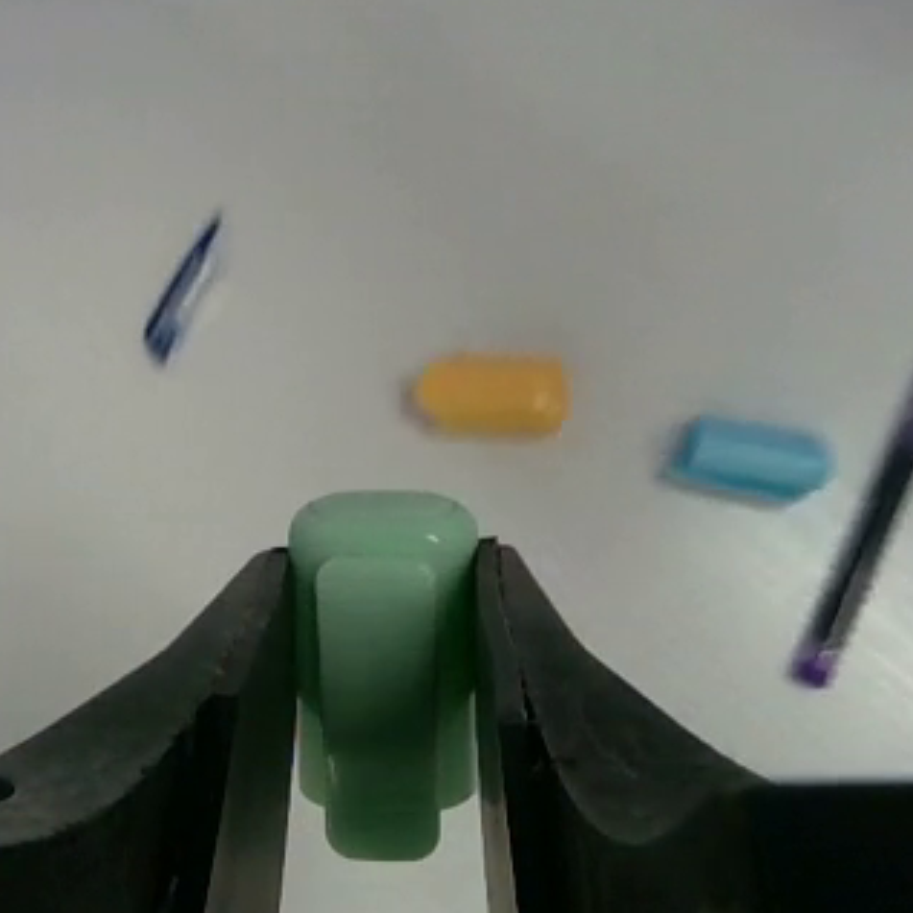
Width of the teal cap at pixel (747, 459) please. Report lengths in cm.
Just about 2 cm.
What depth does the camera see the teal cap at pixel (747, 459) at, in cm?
Approximately 32 cm.
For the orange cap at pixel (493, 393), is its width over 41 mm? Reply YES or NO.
NO
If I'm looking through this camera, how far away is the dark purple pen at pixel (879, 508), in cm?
It's 33 cm away.
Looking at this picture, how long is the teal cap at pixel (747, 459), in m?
Best guess, 0.05 m.
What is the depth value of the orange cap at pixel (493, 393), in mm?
Somewhere near 334 mm.
